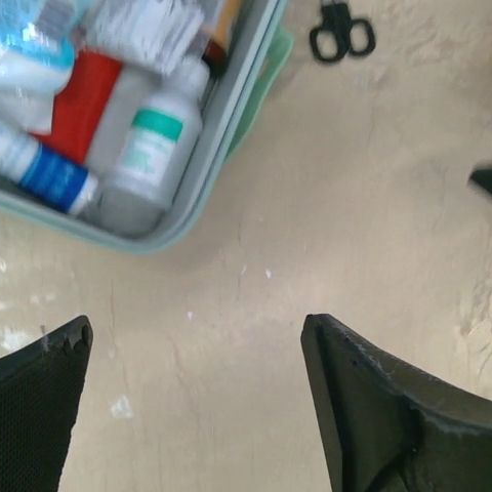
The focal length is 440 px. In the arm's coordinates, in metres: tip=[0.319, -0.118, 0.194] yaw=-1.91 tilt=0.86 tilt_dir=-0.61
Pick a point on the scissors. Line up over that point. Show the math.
Scissors: pixel (338, 26)
Spot straight below the gripper: (141, 282)
Error right in the picture ≈ 0.160 m
Error up in the picture ≈ 0.210 m
Picture right, in the arm's axes = (cos(yaw), sin(yaw)) = (cos(-1.91), sin(-1.91)) = (-0.333, -0.943)
Picture up, in the arm's axes = (-sin(yaw), cos(yaw)) = (0.943, -0.333)
Move = error right * picture right + error up * picture up = 0.160 * (-0.333, -0.943) + 0.210 * (0.943, -0.333) = (0.145, -0.221) m
Target = tip + move = (0.319, -0.118) + (0.145, -0.221) = (0.464, -0.339) m
Distance to move = sqrt(0.145^2 + (-0.221)^2) = 0.264 m
Lined up already (within 0.02 m)? 0.264 >= 0.02, so no
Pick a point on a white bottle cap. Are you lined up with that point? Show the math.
White bottle cap: pixel (191, 76)
Spot straight below the gripper: (141, 282)
Error right in the picture ≈ 0.025 m
Error up in the picture ≈ 0.135 m
Picture right, in the arm's axes = (cos(yaw), sin(yaw)) = (cos(-1.91), sin(-1.91)) = (-0.333, -0.943)
Picture up, in the arm's axes = (-sin(yaw), cos(yaw)) = (0.943, -0.333)
Move = error right * picture right + error up * picture up = 0.025 * (-0.333, -0.943) + 0.135 * (0.943, -0.333) = (0.119, -0.069) m
Target = tip + move = (0.319, -0.118) + (0.119, -0.069) = (0.438, -0.187) m
Distance to move = sqrt(0.119^2 + (-0.069)^2) = 0.138 m
Lined up (within 0.02 m)? 0.138 >= 0.02, so no
